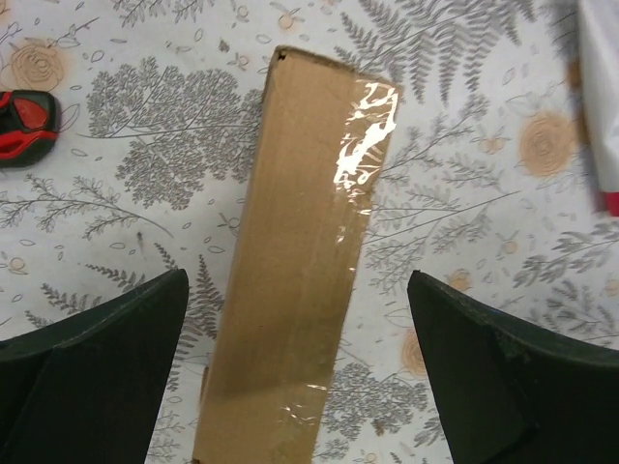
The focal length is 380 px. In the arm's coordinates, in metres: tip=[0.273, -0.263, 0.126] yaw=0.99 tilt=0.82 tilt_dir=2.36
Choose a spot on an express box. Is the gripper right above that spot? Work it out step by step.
Express box: pixel (308, 242)
Where the gripper would land: (295, 278)
Gap right in the picture ≈ 0.006 m
Gap up in the picture ≈ 0.015 m
Picture right, in the arm's axes = (cos(yaw), sin(yaw)) = (cos(0.99), sin(0.99)) = (0.549, 0.836)
Picture up, in the arm's axes = (-sin(yaw), cos(yaw)) = (-0.836, 0.549)
Move = gap right × picture right + gap up × picture up = 0.006 × (0.549, 0.836) + 0.015 × (-0.836, 0.549) = (-0.009, 0.013) m
New position = tip + move = (0.273, -0.263) + (-0.009, 0.013) = (0.264, -0.250) m
Distance to move = √((-0.009)² + 0.013²) = 0.016 m
Lined up (within 0.02 m)? 0.016 < 0.02, so yes
